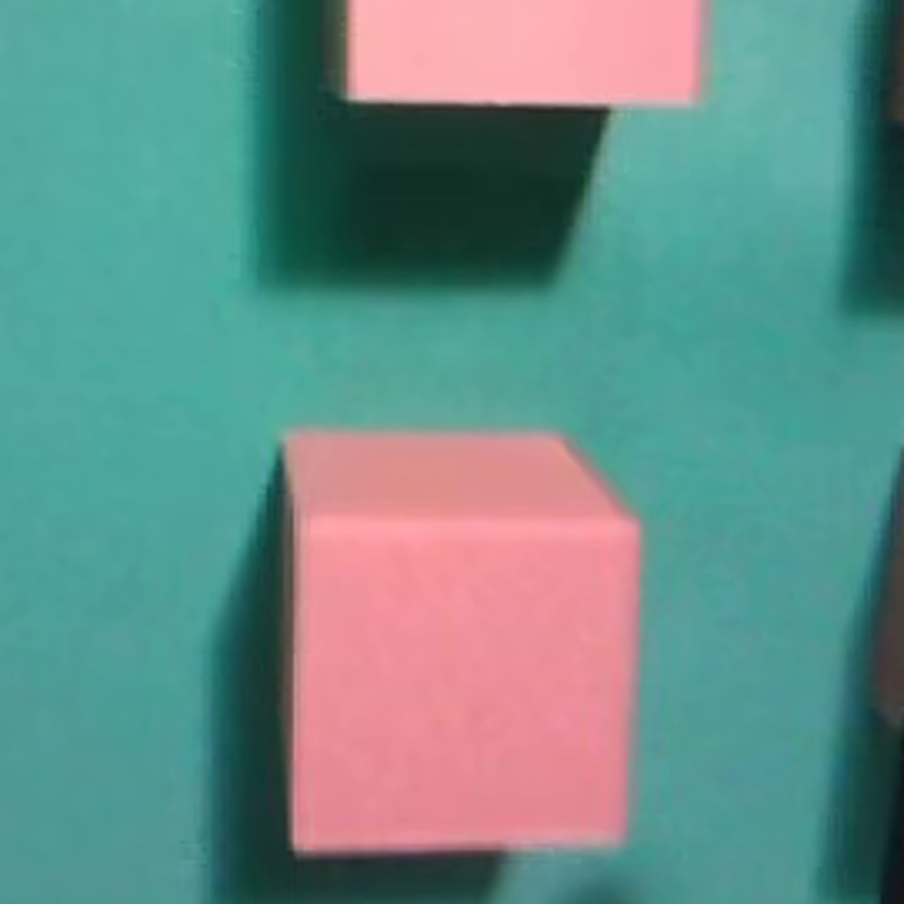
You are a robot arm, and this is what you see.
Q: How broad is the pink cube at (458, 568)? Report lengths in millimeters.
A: ~30 mm
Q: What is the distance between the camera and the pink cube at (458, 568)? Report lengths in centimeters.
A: ~14.2 cm
